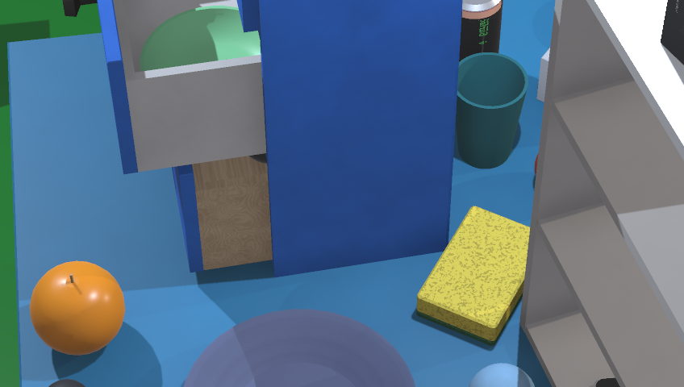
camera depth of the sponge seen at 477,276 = 1.62 m
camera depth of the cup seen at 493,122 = 1.68 m
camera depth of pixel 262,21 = 1.42 m
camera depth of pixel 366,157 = 1.56 m
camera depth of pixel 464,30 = 1.71 m
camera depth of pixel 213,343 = 1.59 m
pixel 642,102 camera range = 1.39 m
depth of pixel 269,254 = 1.66 m
